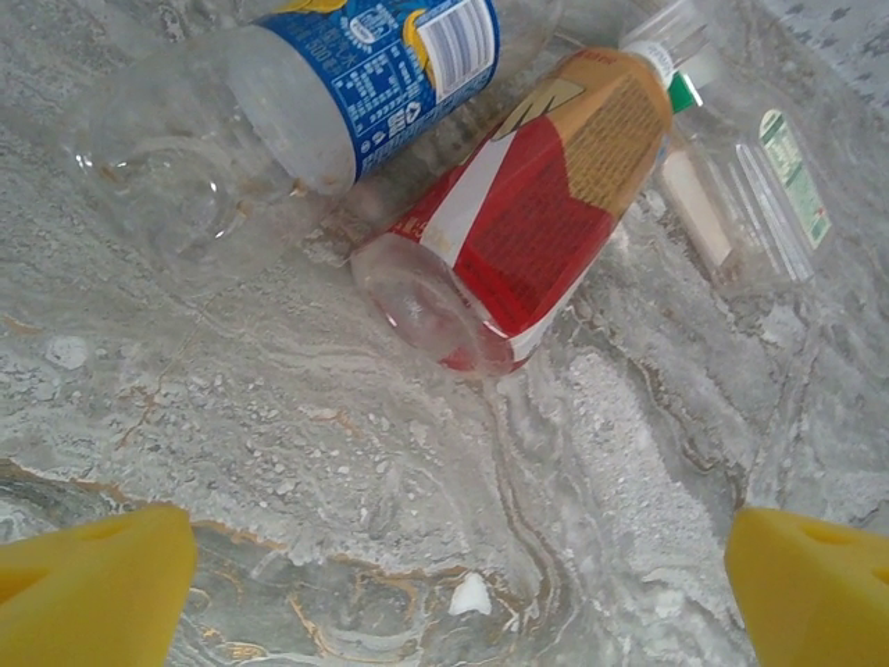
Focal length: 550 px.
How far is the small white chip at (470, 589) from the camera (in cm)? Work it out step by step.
Real size ~ 1.6 cm
Edge pixels: (470, 571), (470, 610)
Size in pixels = 610 - 571 = 39 px
Distance = focal length * real size / size in pixels = 550 * 1.6 / 39 = 22.6 cm
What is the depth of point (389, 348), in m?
0.222
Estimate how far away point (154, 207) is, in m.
0.136
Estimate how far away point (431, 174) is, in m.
0.239
